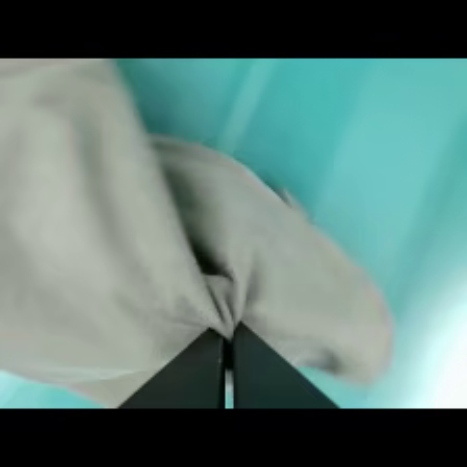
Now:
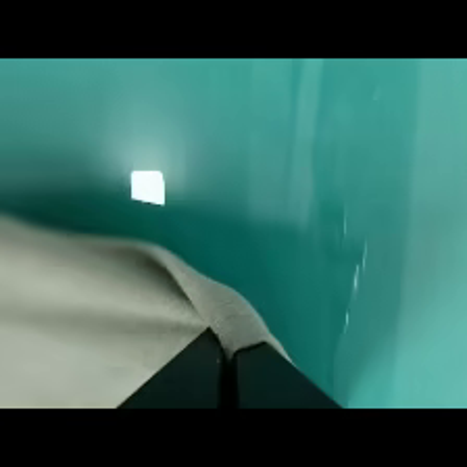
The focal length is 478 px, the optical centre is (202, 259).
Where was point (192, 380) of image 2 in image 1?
on the gripper
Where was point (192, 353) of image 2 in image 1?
on the gripper
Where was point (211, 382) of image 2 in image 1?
on the gripper
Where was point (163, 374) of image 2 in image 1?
on the gripper
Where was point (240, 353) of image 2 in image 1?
on the gripper
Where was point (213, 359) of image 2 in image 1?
on the gripper
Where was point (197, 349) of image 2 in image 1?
on the gripper
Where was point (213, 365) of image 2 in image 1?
on the gripper
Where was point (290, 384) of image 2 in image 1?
on the gripper
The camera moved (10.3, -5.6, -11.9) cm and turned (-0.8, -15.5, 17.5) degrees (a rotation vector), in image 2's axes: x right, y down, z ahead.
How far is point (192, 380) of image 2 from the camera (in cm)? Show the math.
Match in image 1: it moves with the camera, so can't triangulate
Estimated depth: about 11.8 cm
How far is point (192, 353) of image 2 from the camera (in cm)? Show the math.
Match in image 1: it moves with the camera, so can't triangulate
Estimated depth: about 13.5 cm
